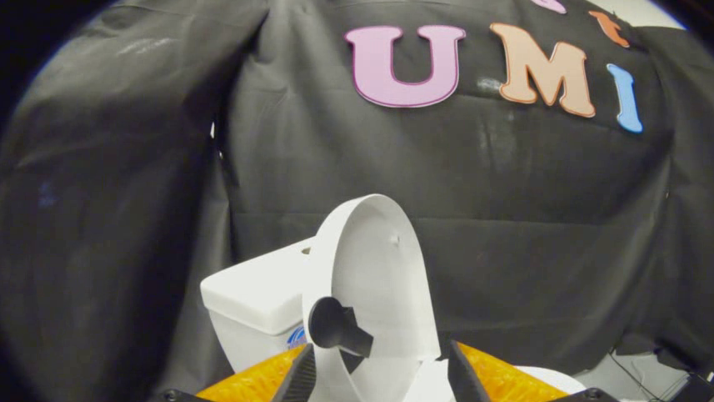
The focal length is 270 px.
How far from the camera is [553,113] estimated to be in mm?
582

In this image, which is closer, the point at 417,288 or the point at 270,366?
the point at 270,366

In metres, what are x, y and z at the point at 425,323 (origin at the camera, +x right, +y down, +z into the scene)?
(0.134, 0.279, 0.483)

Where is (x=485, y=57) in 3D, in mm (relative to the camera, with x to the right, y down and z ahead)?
(315, -462, 576)

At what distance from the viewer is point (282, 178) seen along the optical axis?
27.31 inches

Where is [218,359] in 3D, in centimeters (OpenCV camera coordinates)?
(-34.1, 39.5, 47.0)

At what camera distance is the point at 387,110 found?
0.660 metres

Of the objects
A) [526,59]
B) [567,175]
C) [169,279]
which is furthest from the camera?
[567,175]

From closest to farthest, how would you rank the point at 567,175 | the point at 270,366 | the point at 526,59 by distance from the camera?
the point at 270,366, the point at 526,59, the point at 567,175

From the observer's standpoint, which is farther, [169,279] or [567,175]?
[567,175]

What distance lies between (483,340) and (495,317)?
0.099 m

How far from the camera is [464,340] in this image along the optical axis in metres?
0.674

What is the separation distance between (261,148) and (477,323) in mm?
836

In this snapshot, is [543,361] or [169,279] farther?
[543,361]

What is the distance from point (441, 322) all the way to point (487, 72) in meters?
0.811

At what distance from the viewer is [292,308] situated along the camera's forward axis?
23.5 centimetres

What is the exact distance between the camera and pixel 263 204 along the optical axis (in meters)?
0.701

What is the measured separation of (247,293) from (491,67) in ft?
2.508

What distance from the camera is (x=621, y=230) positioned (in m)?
0.596

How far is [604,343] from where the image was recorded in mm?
575

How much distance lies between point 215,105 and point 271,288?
63.6 cm

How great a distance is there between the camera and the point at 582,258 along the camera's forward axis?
621 mm

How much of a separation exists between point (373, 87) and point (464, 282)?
64.2 cm
